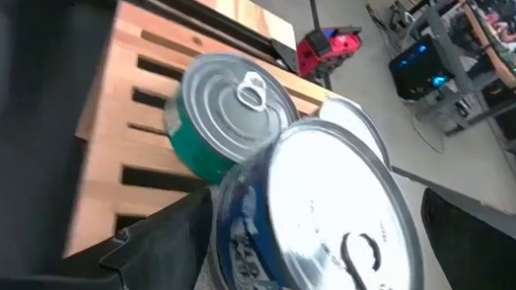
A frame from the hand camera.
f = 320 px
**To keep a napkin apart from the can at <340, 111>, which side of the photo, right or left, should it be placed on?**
Left

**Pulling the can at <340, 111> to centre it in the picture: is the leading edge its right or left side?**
Left

